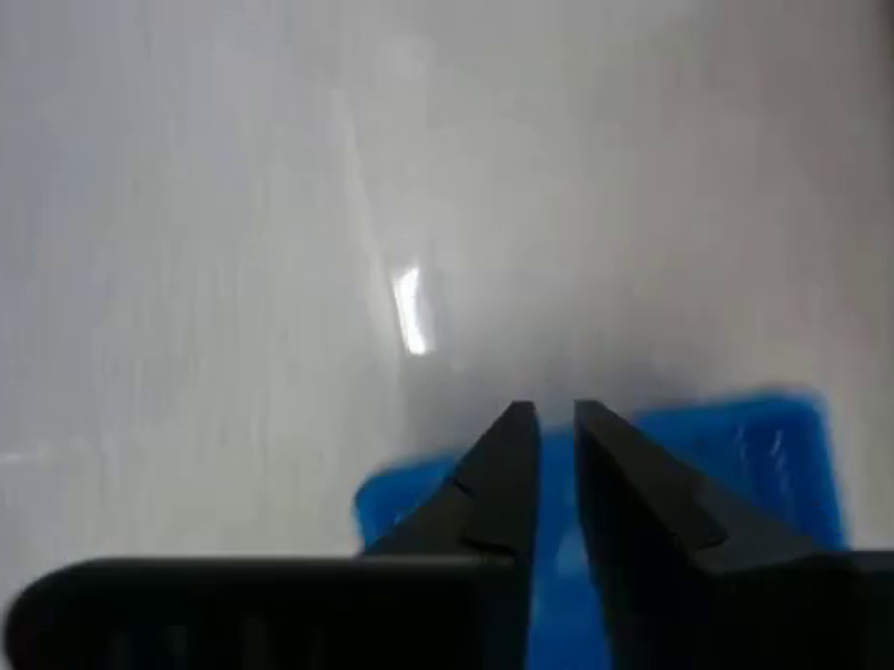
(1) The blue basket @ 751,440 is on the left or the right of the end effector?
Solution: Right, I think.
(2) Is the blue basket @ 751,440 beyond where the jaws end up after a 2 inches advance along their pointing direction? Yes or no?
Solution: Yes.
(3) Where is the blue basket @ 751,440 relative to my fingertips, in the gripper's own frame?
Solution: You'd move 2.8 inches to the right, 2.0 inches down and 3.4 inches forward.
